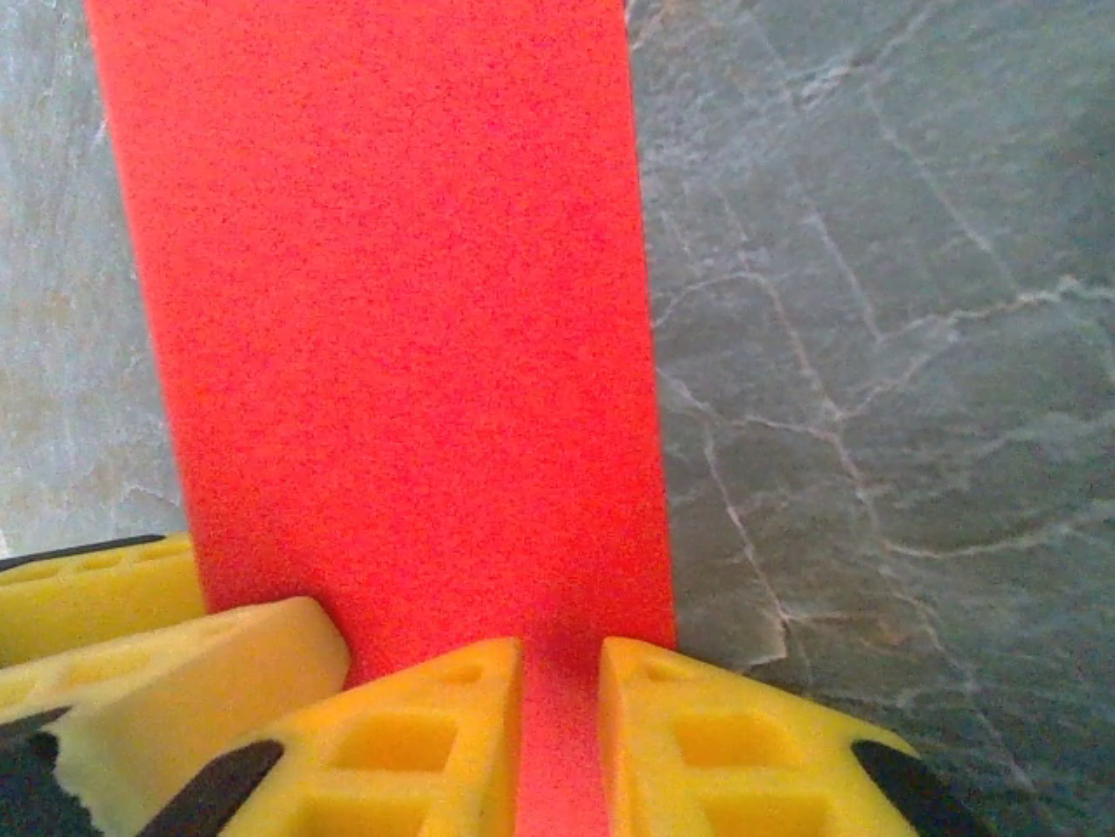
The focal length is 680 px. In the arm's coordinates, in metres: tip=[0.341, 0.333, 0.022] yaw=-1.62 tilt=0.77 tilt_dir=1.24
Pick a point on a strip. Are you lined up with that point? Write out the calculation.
Strip: pixel (401, 314)
Spot straight below the gripper: (572, 666)
Offset right in the image ≈ -0.028 m
Offset up in the image ≈ 0.047 m
Image right, in the arm's axes = (cos(yaw), sin(yaw)) = (cos(-1.62), sin(-1.62)) = (-0.049, -0.999)
Image up, in the arm's axes = (-sin(yaw), cos(yaw)) = (0.999, -0.049)
Move = offset right × image right + offset up × image up = -0.028 × (-0.049, -0.999) + 0.047 × (0.999, -0.049) = (0.048, 0.026) m
Goal = tip + move = (0.341, 0.333) + (0.048, 0.026) = (0.389, 0.359) m
Length of the move = √(0.048² + 0.026²) = 0.055 m
Lined up (within 0.02 m)? 0.055 ≥ 0.02, so no
